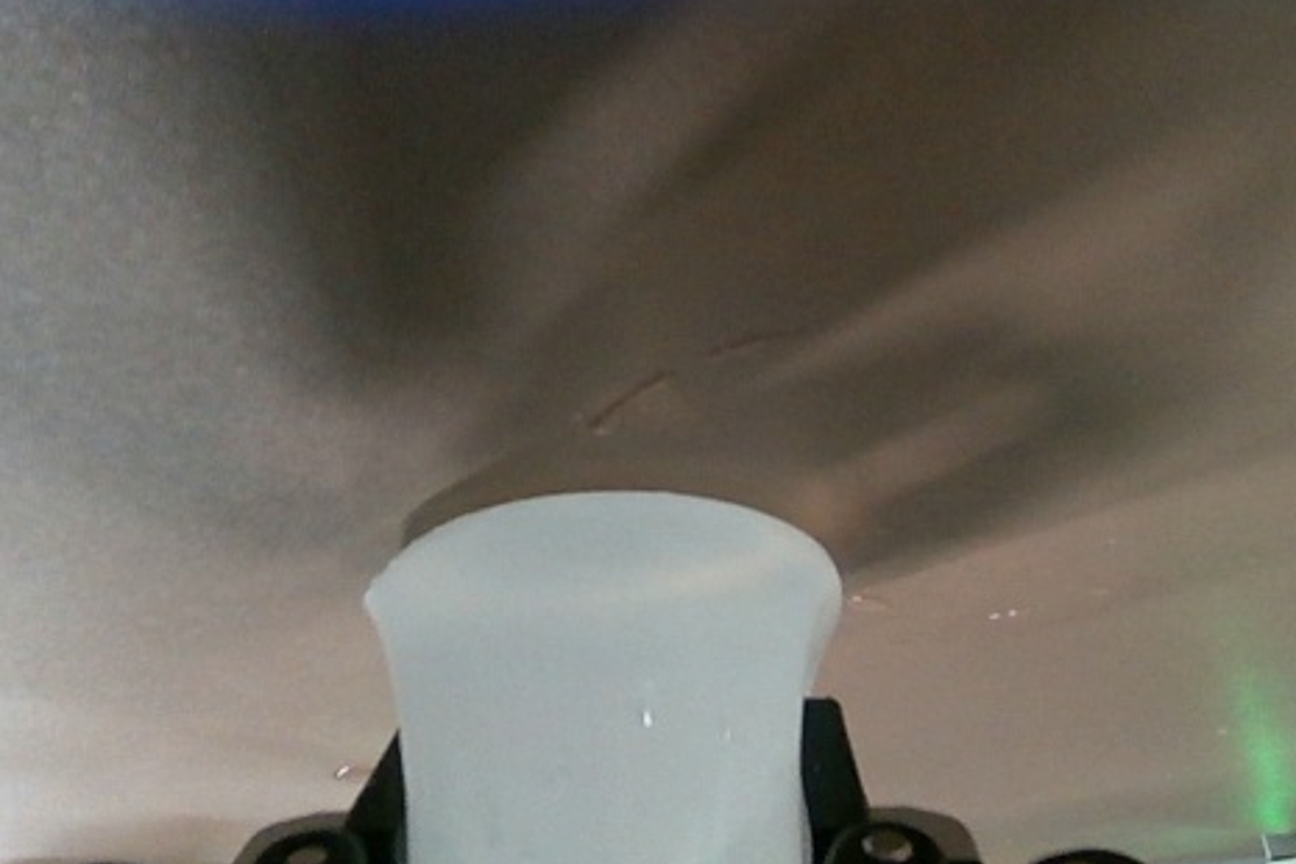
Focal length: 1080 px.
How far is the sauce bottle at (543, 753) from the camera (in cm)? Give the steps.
True size ≈ 4.9 cm
Edge pixels: (402, 753), (798, 753)
Size in pixels = 798 - 402 = 396 px
Distance from the camera = focal length * true size / size in pixels = 1080 * 4.9 / 396 = 13.4 cm
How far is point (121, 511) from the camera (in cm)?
13.4
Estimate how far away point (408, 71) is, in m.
0.073
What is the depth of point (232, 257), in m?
0.090
